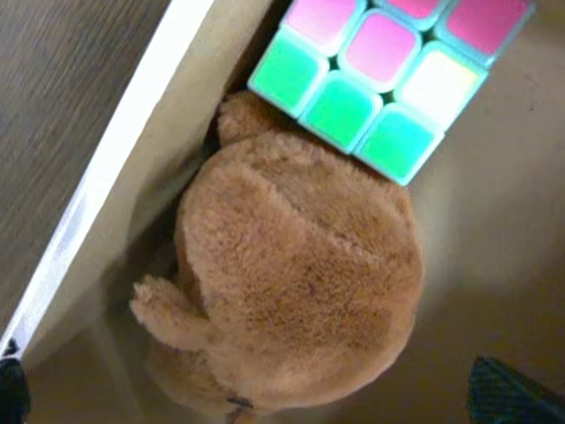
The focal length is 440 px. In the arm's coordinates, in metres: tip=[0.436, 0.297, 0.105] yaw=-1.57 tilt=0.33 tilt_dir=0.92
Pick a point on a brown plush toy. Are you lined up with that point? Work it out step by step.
Brown plush toy: at (277, 323)
Where the gripper would land: (261, 329)
Gap right in the picture ≈ 0.004 m
Gap up in the picture ≈ 0.002 m
Picture right, in the arm's axes = (cos(yaw), sin(yaw)) = (cos(-1.57), sin(-1.57)) = (0.001, -1.000)
Picture up, in the arm's axes = (-sin(yaw), cos(yaw)) = (1.000, 0.001)
Move = gap right × picture right + gap up × picture up = 0.004 × (0.001, -1.000) + 0.002 × (1.000, 0.001) = (0.002, -0.004) m
Target = tip + move = (0.436, 0.297) + (0.002, -0.004) = (0.438, 0.293) m
Distance to move = √(0.002² + (-0.004)²) = 0.004 m
Lined up (within 0.02 m)? 0.004 < 0.02, so yes
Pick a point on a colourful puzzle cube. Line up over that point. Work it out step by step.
Colourful puzzle cube: at (349, 61)
Where the gripper would land: (261, 329)
Gap right in the picture ≈ 0.019 m
Gap up in the picture ≈ 0.072 m
Picture right, in the arm's axes = (cos(yaw), sin(yaw)) = (cos(-1.57), sin(-1.57)) = (0.001, -1.000)
Picture up, in the arm's axes = (-sin(yaw), cos(yaw)) = (1.000, 0.001)
Move = gap right × picture right + gap up × picture up = 0.019 × (0.001, -1.000) + 0.072 × (1.000, 0.001) = (0.072, -0.019) m
Target = tip + move = (0.436, 0.297) + (0.072, -0.019) = (0.508, 0.278) m
Distance to move = √(0.072² + (-0.019)²) = 0.074 m
Lined up before the move (within 0.02 m)? 0.074 ≥ 0.02, so no
